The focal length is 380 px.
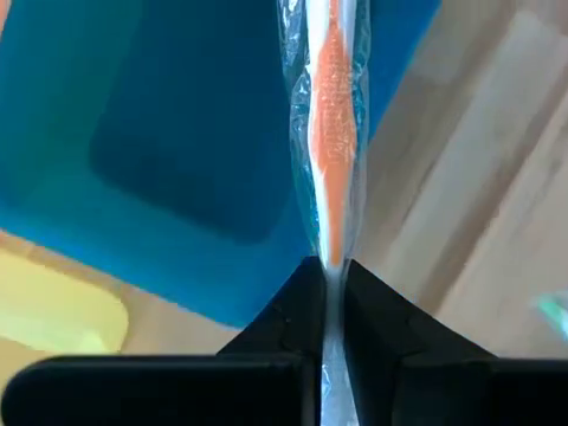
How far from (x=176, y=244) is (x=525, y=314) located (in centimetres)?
20.4

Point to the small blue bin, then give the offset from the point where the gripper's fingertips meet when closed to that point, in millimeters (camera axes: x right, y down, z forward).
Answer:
[149,166], offset (-81, -44, 88)

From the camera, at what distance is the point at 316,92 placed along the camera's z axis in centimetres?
9.7

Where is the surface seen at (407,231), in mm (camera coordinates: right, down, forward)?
(68, 10, 209)

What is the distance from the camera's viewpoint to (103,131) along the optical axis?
0.634ft

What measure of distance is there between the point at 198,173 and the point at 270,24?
81 millimetres

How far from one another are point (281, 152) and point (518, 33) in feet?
0.435

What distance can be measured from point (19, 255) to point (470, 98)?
0.251 m

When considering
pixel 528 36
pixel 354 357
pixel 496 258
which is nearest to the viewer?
pixel 354 357

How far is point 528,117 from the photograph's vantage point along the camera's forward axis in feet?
0.643

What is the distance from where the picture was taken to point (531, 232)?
0.686 ft

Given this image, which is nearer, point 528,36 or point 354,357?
point 354,357

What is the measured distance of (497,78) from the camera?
0.629ft

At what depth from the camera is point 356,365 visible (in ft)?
0.256

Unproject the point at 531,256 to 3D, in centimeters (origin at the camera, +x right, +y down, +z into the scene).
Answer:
(14.1, 2.5, 21.2)

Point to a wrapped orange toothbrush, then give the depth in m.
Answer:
[333, 107], 0.096 m

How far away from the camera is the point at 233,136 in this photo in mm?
195

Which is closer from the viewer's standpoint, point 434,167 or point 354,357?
point 354,357

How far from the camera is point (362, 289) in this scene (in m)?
0.084
